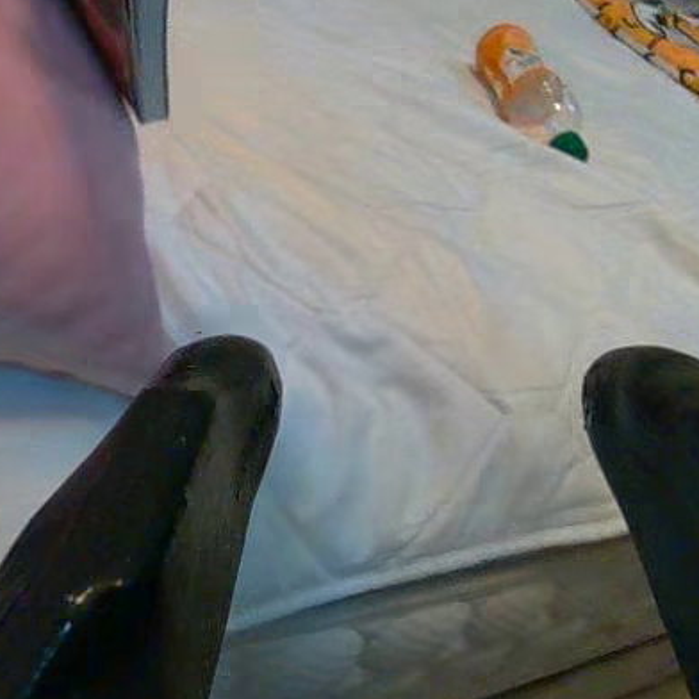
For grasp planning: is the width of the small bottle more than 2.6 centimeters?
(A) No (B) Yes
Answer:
B
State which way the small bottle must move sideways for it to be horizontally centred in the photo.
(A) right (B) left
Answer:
B
